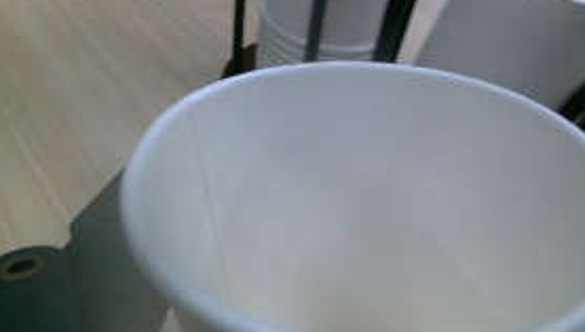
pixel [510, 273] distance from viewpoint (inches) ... 3.3
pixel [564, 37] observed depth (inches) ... 5.1
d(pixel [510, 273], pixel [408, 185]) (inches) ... 1.0
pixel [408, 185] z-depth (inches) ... 3.8
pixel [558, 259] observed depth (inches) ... 2.9
